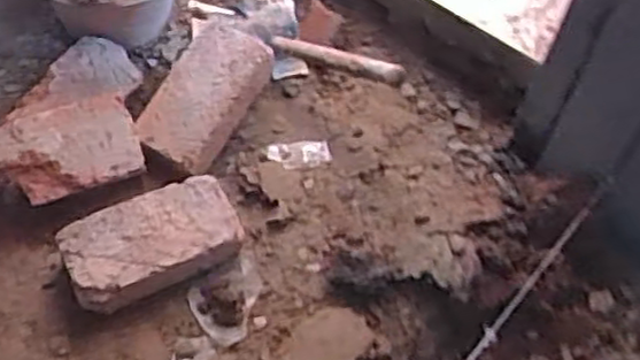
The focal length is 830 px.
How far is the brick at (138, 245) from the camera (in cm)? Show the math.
Endpoints: (68, 279), (234, 207)
True span ~ 20.7 cm
Apparent span = sqrt((234 - 68)**2 + (279 - 207)**2) = 181 px
Distance from the camera = focal length * true span / apparent span = 830 * 20.7 / 181 = 94.9 cm
